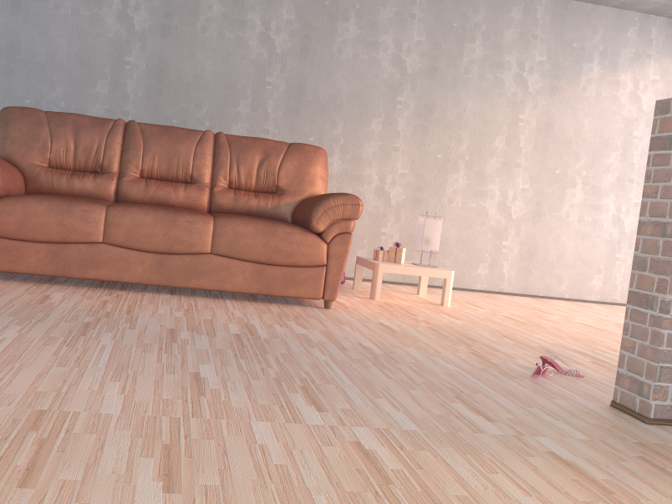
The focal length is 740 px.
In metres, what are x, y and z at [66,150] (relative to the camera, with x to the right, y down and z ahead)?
(-1.62, -0.61, 4.41)

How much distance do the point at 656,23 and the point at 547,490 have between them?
5.70 metres

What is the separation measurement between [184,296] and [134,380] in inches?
71.8

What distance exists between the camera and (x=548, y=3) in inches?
240

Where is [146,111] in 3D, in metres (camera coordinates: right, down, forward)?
(-1.41, -1.05, 5.49)

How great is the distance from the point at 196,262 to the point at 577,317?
276 centimetres

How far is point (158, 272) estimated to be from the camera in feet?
12.8

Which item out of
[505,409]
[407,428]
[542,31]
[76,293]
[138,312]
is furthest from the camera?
[542,31]

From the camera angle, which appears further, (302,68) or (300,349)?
(302,68)

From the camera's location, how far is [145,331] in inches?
115

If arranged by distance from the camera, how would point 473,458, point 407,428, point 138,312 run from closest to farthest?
point 473,458, point 407,428, point 138,312

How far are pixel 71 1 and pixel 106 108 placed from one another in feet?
2.60

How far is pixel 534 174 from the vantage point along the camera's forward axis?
6.20 meters

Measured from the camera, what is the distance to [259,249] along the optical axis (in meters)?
3.98

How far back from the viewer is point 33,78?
5.30 metres

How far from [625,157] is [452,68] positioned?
1.71m

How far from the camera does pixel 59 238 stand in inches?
148

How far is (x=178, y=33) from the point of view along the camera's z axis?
549cm

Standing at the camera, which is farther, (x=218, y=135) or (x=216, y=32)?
(x=216, y=32)

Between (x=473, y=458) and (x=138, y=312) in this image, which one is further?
(x=138, y=312)

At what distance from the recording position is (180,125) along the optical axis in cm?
555

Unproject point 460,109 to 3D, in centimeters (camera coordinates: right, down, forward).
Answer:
(100, -115, 601)

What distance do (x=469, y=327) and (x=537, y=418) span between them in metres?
1.79
